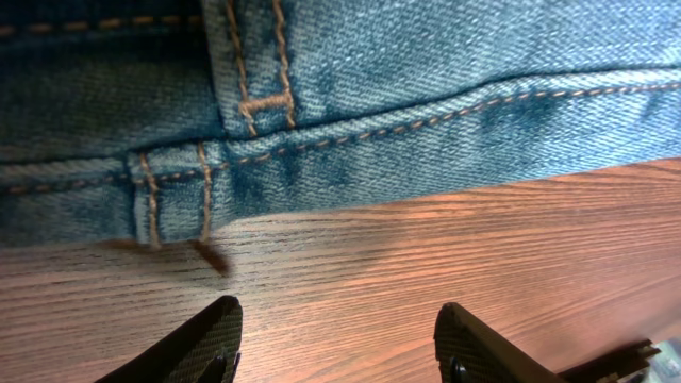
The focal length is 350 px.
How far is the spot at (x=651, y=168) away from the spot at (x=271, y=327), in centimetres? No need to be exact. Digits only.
17
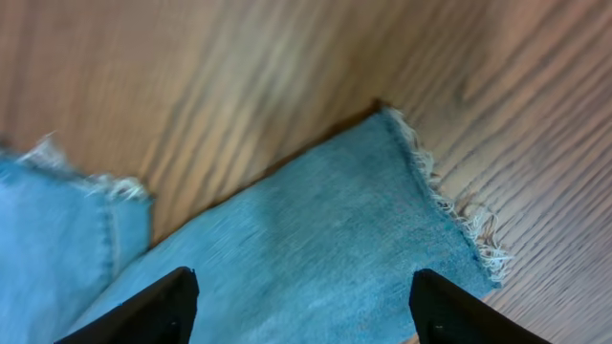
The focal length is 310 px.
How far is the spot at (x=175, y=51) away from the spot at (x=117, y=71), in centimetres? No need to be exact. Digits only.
3
